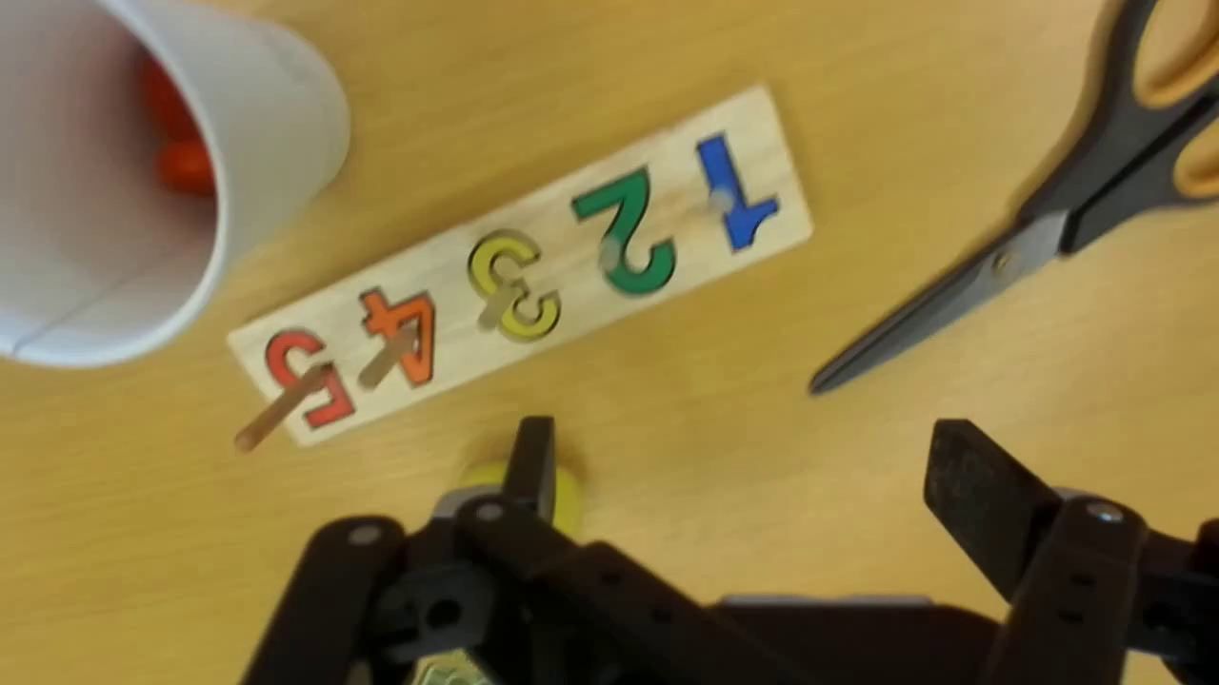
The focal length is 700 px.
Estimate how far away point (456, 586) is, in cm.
11.2
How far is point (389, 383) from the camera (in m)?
0.270
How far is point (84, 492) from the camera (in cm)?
31.0
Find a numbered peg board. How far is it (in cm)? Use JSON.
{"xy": [562, 257], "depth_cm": 24.9}
